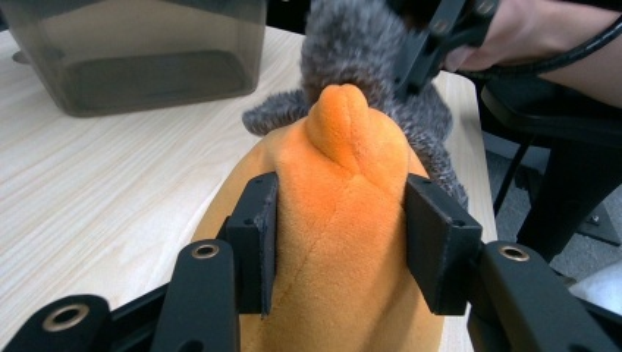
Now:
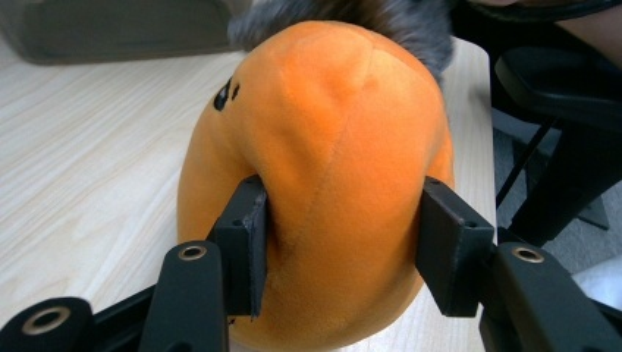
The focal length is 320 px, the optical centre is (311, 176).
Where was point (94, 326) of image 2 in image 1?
on the gripper
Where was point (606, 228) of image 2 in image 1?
[617, 244]
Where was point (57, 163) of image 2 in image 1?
[101, 199]
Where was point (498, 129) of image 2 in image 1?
[493, 152]
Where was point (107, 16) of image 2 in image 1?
[140, 73]
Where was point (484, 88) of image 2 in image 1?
[474, 114]
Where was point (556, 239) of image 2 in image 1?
[565, 255]
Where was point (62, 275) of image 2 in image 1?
[112, 294]
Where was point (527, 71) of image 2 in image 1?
[509, 95]
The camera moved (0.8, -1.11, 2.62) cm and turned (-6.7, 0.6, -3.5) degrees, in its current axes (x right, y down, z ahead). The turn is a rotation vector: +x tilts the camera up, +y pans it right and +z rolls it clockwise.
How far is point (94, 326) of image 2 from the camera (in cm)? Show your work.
Same point in image 1: it moves with the camera, so can't triangulate
Estimated depth: about 5.5 cm
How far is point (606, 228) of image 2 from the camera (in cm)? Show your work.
Same point in image 1: (617, 244)
Lens distortion: small
With the camera's turn undone = (617, 244) rotated by (6.7, -0.6, 3.5) degrees = (601, 223)
Parallax in x = 601 - 606 = -5 px, too small to triangulate
Estimated depth: about 112.5 cm
